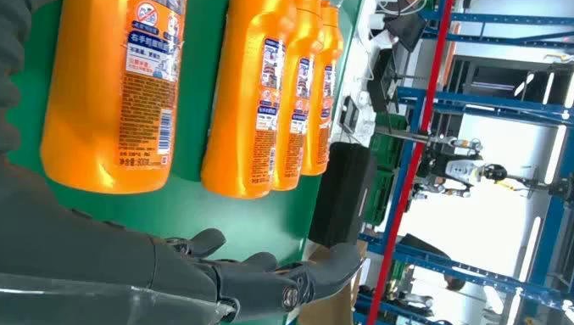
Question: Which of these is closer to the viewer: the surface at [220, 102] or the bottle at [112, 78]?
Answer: bottle at [112, 78]

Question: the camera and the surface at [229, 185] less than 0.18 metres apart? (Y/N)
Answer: N.

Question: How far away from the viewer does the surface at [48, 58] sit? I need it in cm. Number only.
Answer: 24.3

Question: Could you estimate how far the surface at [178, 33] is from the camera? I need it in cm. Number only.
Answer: 28.6

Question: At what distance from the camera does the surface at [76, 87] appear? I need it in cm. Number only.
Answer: 23.5

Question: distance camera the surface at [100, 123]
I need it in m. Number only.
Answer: 0.241

